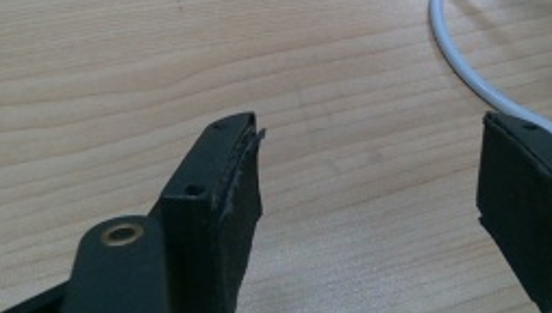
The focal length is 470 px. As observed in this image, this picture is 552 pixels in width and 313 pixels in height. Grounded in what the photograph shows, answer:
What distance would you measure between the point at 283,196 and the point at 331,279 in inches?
1.29

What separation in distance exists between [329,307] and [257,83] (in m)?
0.09

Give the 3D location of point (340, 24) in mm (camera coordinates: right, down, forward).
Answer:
(29, -59, 208)

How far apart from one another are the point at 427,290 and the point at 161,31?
0.15 metres

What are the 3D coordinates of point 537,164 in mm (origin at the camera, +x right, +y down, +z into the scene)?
(45, 1, 77)

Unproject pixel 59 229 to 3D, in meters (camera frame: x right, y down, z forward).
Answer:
(-0.071, 0.024, 0.164)

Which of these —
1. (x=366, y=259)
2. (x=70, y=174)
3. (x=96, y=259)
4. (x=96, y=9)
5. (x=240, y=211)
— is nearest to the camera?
(x=96, y=259)

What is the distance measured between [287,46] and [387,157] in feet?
0.22

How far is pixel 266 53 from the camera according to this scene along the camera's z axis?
201mm

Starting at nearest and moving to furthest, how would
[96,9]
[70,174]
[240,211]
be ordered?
[240,211] < [70,174] < [96,9]

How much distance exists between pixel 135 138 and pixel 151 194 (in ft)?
0.08

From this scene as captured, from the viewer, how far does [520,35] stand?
0.659ft

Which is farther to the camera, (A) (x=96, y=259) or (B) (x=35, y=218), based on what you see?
(B) (x=35, y=218)

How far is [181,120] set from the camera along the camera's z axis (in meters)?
0.18

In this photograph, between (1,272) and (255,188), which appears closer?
(255,188)

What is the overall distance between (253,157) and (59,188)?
104 millimetres

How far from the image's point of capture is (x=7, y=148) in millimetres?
181

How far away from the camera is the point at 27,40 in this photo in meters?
0.21

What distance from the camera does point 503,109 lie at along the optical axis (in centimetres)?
17.8

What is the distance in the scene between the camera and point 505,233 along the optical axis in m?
0.09

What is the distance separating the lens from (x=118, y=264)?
0.06 metres

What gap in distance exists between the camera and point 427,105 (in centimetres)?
18.3

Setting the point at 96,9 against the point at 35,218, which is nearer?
the point at 35,218
